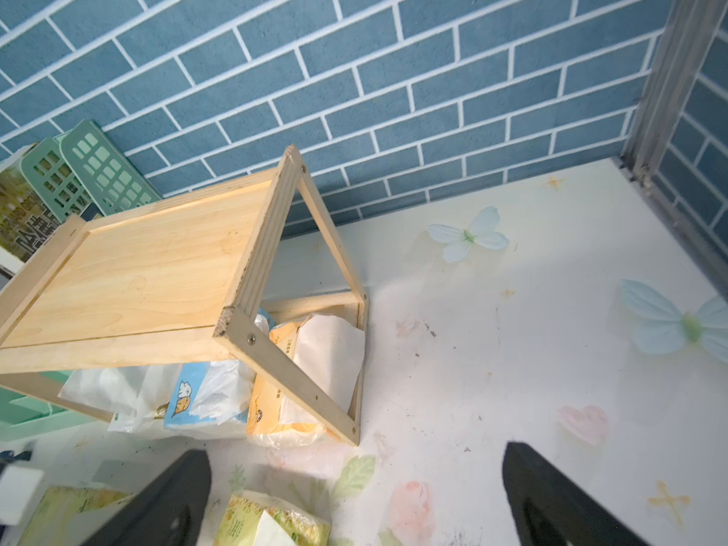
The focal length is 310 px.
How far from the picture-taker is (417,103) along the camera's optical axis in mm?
445

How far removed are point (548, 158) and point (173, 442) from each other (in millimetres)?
680

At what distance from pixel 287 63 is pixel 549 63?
1.104 feet

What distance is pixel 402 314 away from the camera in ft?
1.372

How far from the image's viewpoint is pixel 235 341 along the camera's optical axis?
171 millimetres

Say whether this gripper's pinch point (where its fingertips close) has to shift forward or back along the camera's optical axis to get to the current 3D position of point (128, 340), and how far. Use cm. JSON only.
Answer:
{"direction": "forward", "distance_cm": 11.7}

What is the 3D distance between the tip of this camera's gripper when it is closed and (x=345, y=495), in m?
0.268

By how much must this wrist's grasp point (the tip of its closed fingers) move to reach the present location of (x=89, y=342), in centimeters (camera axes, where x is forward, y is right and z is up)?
(13.3, -21.0, 0.3)

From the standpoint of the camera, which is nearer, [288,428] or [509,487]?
[509,487]

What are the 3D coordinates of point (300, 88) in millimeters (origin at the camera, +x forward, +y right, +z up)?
(430, -90, 239)

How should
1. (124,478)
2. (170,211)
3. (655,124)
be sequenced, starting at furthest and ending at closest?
(655,124), (124,478), (170,211)

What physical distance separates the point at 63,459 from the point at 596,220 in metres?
0.829

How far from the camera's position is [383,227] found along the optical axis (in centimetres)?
53.2

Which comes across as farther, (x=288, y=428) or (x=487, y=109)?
(x=487, y=109)

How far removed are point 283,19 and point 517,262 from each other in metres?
0.408

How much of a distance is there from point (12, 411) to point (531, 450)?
727 millimetres

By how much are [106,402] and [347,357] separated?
0.290 m

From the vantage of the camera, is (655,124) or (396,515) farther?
(655,124)

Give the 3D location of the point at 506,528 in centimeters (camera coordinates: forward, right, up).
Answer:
(26.2, 12.0, -20.3)

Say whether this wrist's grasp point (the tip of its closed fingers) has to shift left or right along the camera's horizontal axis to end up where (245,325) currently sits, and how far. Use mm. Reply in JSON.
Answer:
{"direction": "left", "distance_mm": 67}

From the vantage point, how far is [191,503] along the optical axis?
80mm

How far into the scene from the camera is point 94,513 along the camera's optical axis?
1.060 ft

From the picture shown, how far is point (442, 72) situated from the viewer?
1.368ft

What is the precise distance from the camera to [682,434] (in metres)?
0.270

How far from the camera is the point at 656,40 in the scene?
0.398m

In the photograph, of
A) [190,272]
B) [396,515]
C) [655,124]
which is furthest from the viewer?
[655,124]

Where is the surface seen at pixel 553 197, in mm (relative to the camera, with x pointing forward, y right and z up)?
(464, 272, 101)
